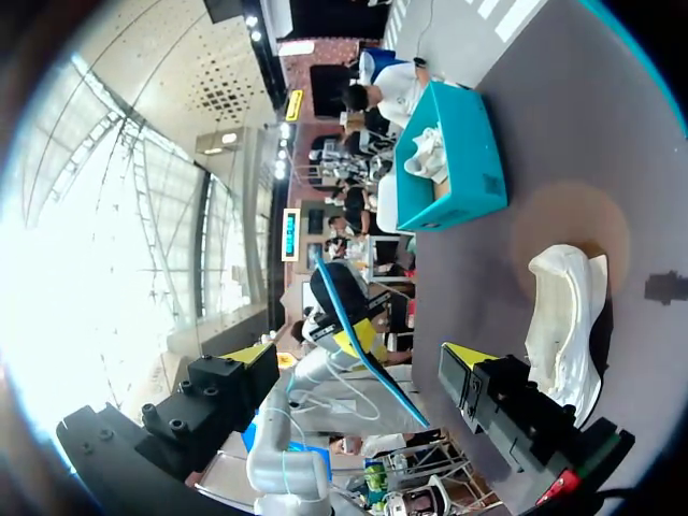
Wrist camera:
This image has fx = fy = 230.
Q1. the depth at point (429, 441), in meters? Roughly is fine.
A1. 1.66m

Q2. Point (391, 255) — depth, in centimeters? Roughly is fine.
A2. 293cm

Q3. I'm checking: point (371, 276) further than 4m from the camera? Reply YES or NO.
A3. NO

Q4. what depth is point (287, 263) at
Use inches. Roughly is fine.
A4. 282in

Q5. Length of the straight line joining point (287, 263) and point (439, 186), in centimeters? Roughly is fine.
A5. 700cm

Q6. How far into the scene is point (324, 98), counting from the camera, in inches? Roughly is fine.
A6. 201in

